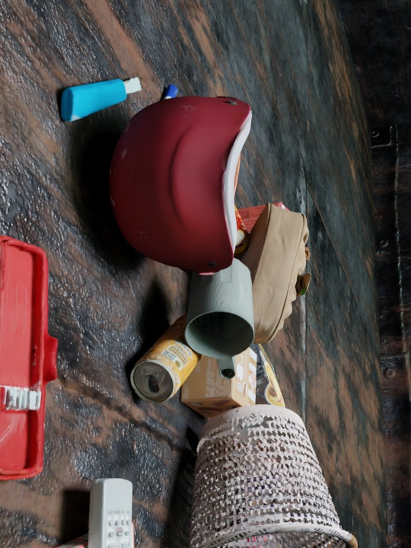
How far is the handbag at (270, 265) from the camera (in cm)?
102.9
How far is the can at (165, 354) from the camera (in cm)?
86.7
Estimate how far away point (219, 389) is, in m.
0.947
